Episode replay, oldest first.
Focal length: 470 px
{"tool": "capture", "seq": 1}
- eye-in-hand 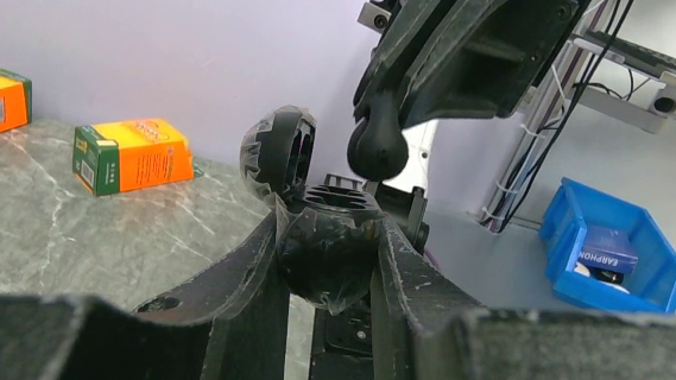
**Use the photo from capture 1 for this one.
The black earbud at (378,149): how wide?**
Around 1.4 centimeters across.

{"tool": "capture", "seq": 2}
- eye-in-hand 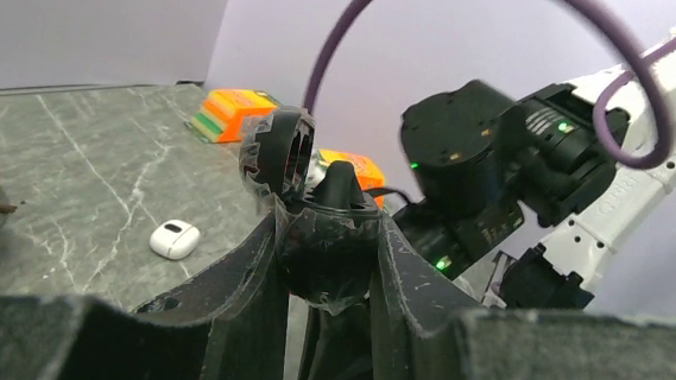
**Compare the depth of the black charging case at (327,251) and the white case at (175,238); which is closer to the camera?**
The black charging case is nearer the lens.

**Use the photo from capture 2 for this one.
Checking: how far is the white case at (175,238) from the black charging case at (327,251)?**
That's roughly 43.9 centimeters.

